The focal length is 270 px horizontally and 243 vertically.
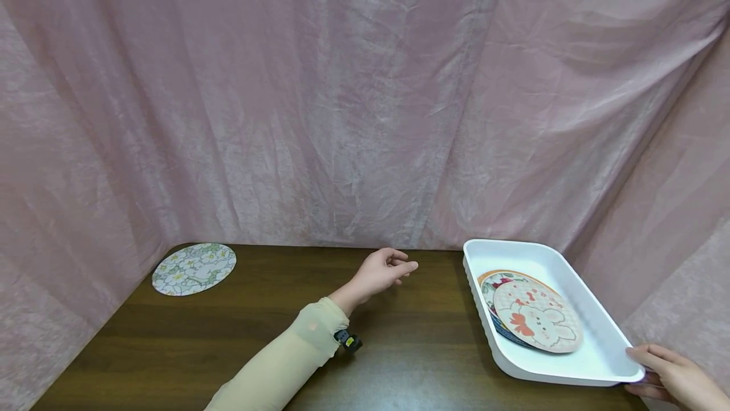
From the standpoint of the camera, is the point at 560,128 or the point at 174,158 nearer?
the point at 560,128

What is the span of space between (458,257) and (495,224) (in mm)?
144

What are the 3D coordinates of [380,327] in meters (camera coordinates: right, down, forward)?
(0.025, 0.282, 0.567)

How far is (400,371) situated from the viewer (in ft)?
1.632

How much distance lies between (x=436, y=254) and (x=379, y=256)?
0.297 m

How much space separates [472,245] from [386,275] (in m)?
0.307

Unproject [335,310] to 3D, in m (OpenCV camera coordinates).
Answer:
(-0.054, 0.193, 0.451)

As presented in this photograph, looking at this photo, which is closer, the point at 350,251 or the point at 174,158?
the point at 174,158

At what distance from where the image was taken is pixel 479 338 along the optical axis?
22.06 inches

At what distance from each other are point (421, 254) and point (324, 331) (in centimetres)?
41.6

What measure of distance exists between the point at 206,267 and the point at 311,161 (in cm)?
40.9

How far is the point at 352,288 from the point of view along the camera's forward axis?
0.483 metres

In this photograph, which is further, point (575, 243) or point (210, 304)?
point (575, 243)

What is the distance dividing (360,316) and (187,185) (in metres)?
0.502

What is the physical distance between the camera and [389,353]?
524mm

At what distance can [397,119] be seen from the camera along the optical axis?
50.1cm

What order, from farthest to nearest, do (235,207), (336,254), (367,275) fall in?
(336,254), (235,207), (367,275)

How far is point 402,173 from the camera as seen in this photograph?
590 millimetres

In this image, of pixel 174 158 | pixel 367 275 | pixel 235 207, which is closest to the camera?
pixel 367 275

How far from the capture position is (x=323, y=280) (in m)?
0.663

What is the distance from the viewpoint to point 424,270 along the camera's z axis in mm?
720

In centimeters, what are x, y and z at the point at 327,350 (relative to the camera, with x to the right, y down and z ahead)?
(-6.6, 25.7, 43.7)

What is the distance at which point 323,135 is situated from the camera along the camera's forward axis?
0.527 m
